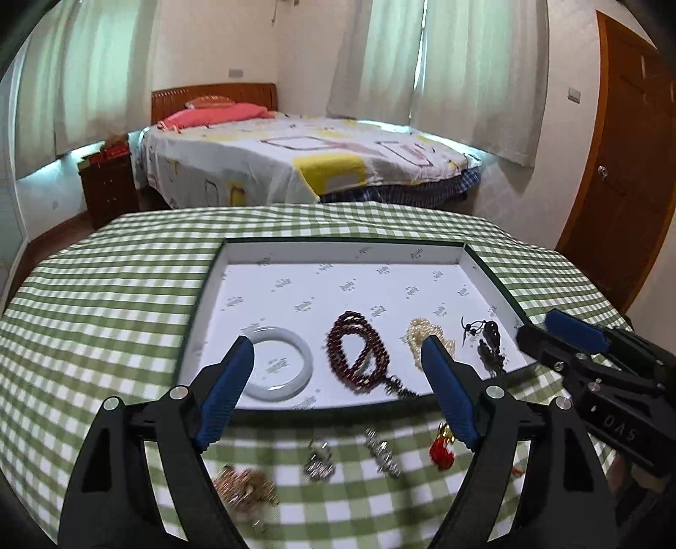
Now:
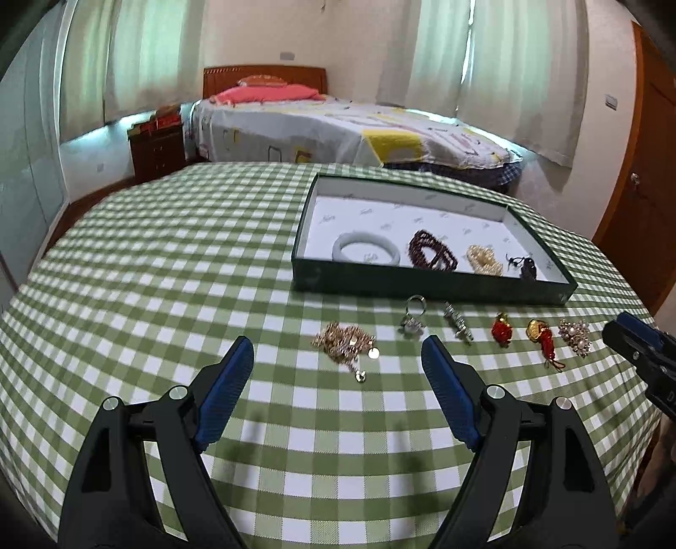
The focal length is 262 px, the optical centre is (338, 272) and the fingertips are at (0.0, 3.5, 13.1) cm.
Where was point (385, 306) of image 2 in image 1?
[290, 440]
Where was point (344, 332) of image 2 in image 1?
[240, 479]
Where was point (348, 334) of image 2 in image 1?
[243, 482]
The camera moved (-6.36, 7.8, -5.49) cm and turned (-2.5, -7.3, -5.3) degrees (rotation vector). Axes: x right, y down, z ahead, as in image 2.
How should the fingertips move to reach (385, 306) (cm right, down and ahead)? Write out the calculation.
In image 1: (290, 440)
Lens distortion: too large to triangulate
Estimated depth: about 21.5 cm
Right of the camera = (x - centre x) * depth / focal length = (385 - 338) * 21.5 / 262 = 3.9 cm
Down from the camera = (y - centre y) * depth / focal length = (306 - 272) * 21.5 / 262 = 2.8 cm
Offset = (right, down, depth) - fingertips = (3.9, 2.8, 21.5) - (0.0, 3.5, 13.1) = (3.9, -0.7, 8.4) cm
Would the fingertips close on that exact spot? no
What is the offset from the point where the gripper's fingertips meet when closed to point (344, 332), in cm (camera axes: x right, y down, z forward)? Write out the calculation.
In image 1: (240, 479)
Lens distortion: too large to triangulate
Estimated depth: about 18.7 cm
Right of the camera = (x - centre x) * depth / focal length = (344 - 338) * 18.7 / 262 = 0.4 cm
Down from the camera = (y - centre y) * depth / focal length = (332 - 272) * 18.7 / 262 = 4.3 cm
Offset = (right, down, depth) - fingertips = (0.4, 4.3, 18.7) - (0.0, 3.5, 13.1) = (0.4, 0.8, 5.6) cm
Would the fingertips close on that exact spot? no
